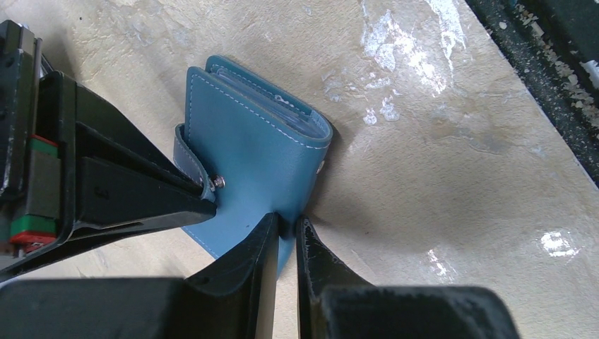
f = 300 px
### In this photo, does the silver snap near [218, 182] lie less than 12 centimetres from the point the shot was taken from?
No

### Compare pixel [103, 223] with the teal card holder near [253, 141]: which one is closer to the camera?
Pixel [103, 223]

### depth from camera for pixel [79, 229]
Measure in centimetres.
Roughly 10.7 centimetres

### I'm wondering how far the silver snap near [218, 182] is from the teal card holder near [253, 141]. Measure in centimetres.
Roughly 3.4 centimetres

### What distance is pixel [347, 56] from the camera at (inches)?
Roughly 4.6 inches

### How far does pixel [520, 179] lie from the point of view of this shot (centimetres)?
Roughly 10.3 centimetres

